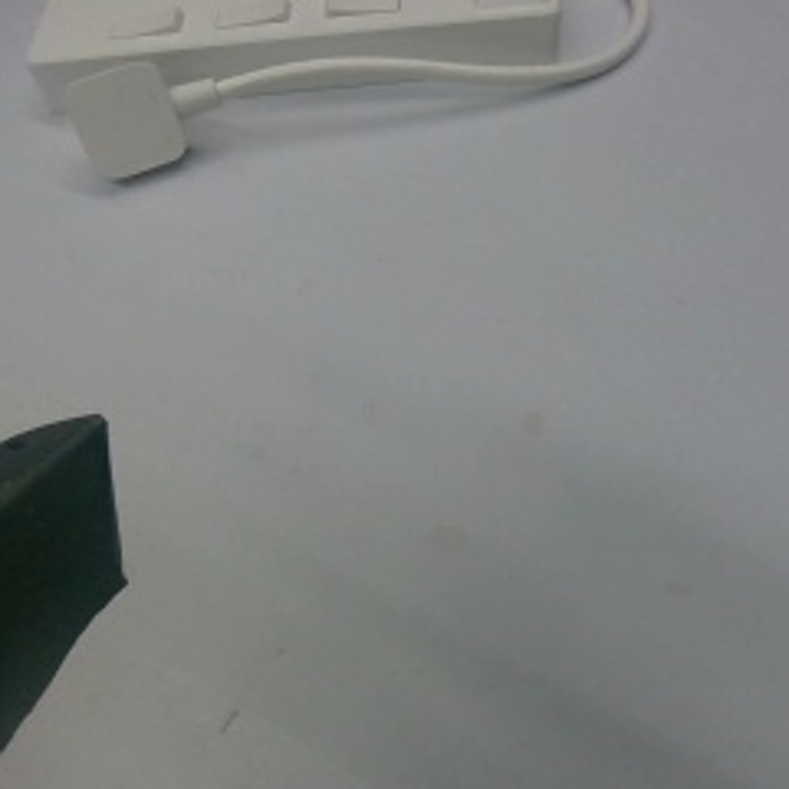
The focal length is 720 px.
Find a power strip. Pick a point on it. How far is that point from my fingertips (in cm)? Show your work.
Where the fingertips would meet: at (449, 435), depth: about 11.2 cm
Power strip: at (208, 41), depth: about 28.0 cm
Forward = object depth - fingertip depth = 28.0 - 11.2 = 16.8 cm
Right of the fingertips: about -8.1 cm
Down from the fingertips: about -14.5 cm
Straight-line distance = sqrt(forward^2 + right^2 + down^2) = sqrt(16.8^2 + (-8.1)^2 + (-14.5)^2) = 23.6 cm
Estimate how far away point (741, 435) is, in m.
0.198
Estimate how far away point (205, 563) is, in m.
0.191
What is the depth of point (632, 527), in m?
0.187
